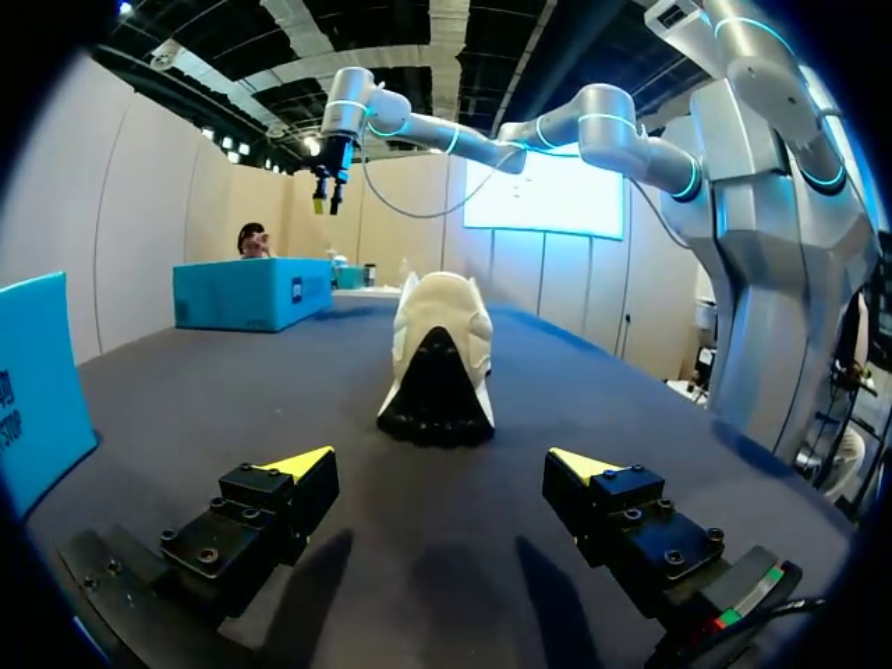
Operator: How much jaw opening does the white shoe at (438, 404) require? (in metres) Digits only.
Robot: 0.073
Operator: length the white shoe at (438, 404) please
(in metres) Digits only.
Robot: 0.124
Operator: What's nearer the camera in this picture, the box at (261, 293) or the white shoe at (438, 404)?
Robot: white shoe
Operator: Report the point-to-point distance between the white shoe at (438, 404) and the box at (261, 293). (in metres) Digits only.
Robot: 0.444
